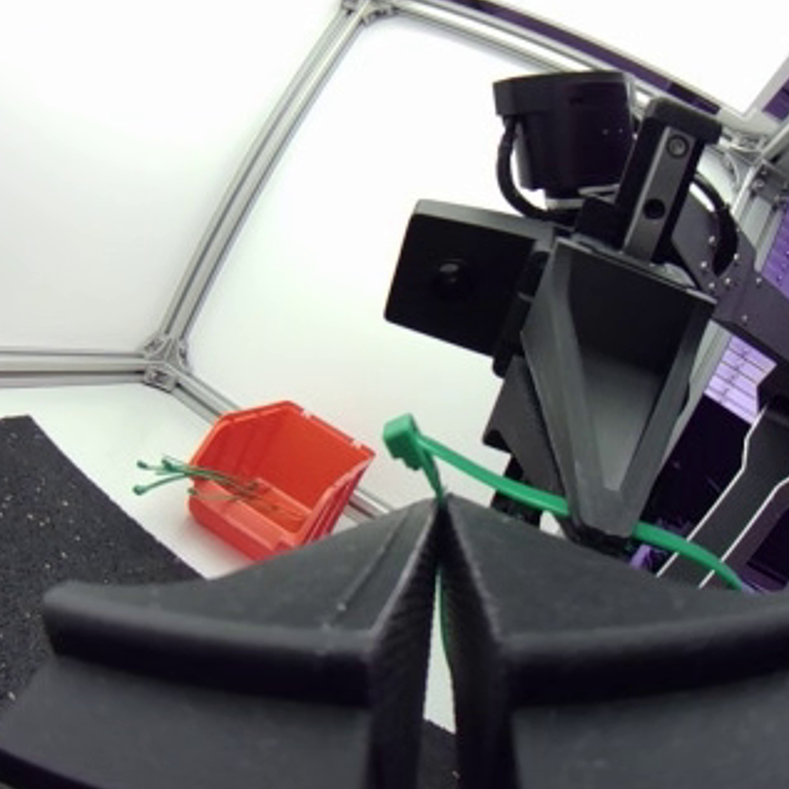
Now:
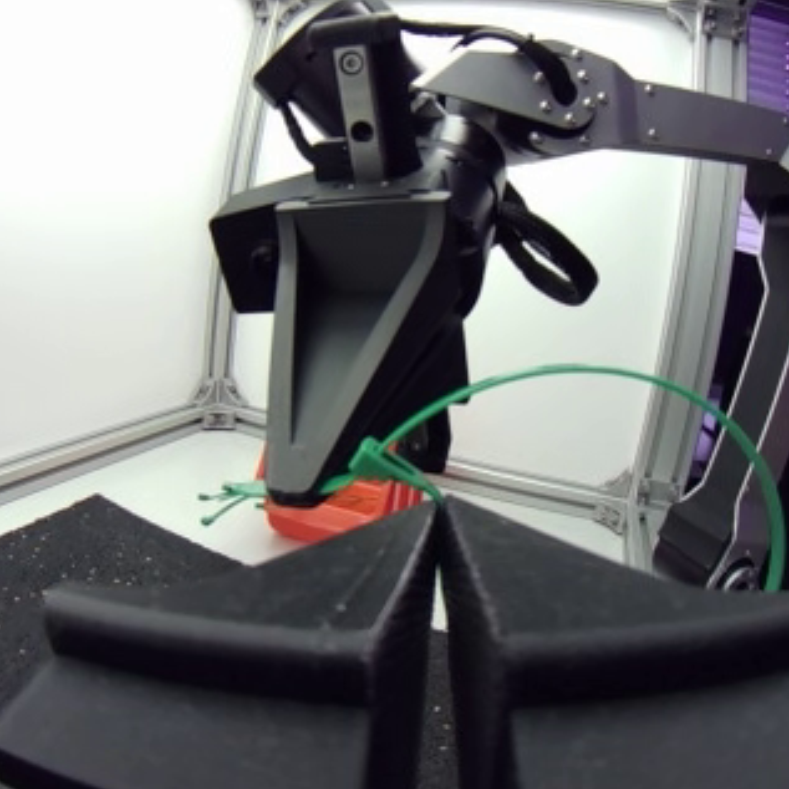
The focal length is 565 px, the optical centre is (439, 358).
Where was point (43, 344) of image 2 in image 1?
[25, 246]
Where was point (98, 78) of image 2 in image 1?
[178, 6]
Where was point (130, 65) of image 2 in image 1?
[212, 7]
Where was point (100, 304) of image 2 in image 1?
[92, 228]
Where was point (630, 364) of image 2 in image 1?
hidden
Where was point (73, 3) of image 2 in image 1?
out of view
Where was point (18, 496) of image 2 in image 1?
out of view
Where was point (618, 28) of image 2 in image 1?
hidden
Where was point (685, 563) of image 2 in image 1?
hidden
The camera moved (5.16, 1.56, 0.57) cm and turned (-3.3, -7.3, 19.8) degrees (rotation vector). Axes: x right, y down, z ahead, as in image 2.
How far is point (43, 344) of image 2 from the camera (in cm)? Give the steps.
Match in image 1: (25, 246)
Lens distortion: too large to triangulate
Depth ≈ 59.0 cm
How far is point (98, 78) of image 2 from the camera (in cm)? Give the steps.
Match in image 1: (178, 6)
Lens distortion: too large to triangulate
Depth ≈ 56.6 cm
